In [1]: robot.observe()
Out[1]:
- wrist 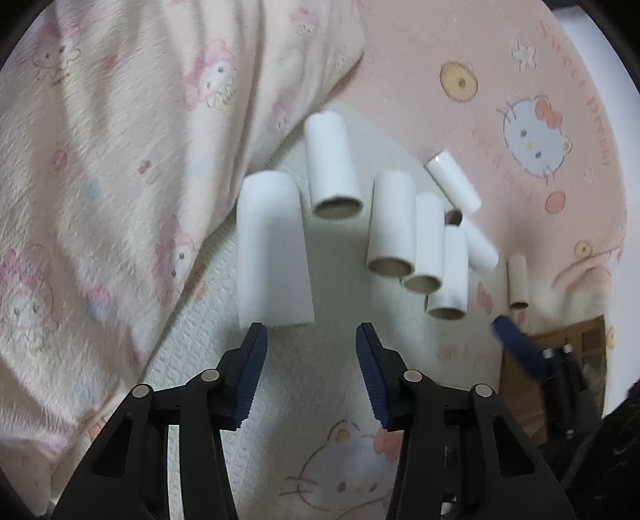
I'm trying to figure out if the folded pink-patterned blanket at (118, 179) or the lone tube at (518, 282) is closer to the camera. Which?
the folded pink-patterned blanket
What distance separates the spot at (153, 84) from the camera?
7.6 centimetres
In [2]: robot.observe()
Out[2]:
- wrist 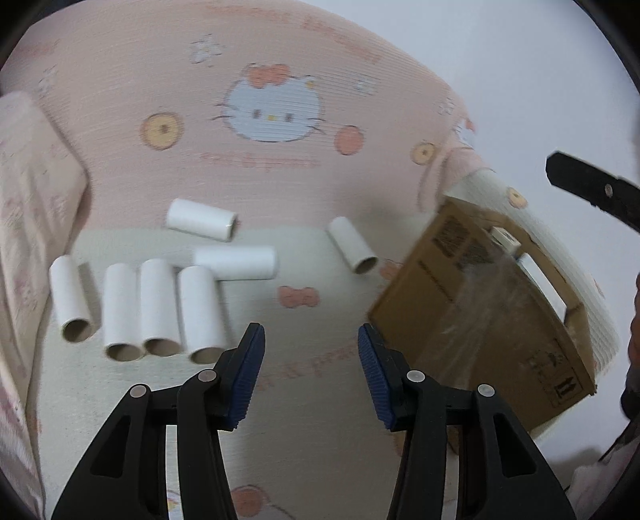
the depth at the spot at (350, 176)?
49.4 centimetres
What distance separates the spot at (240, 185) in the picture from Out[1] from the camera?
15.4 centimetres
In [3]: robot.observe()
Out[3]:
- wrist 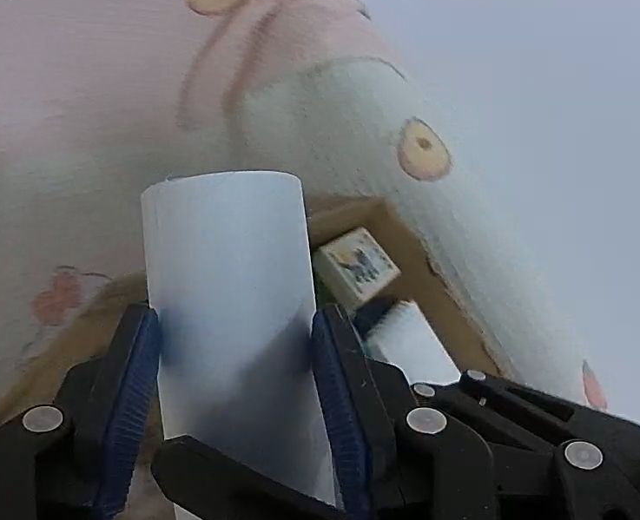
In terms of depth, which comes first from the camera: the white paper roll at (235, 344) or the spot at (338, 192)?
the white paper roll at (235, 344)
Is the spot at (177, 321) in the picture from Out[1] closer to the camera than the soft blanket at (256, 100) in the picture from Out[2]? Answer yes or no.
yes
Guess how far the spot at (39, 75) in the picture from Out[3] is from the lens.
40.0 centimetres
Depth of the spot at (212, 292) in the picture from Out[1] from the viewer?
15.6 centimetres
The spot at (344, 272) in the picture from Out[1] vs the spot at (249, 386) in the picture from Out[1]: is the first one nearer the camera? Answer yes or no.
no
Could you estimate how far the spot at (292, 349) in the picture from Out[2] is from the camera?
26.4 centimetres
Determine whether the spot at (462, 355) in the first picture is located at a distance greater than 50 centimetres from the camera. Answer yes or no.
no
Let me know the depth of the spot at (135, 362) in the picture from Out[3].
10.0 centimetres
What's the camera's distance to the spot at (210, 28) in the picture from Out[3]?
50.7 centimetres
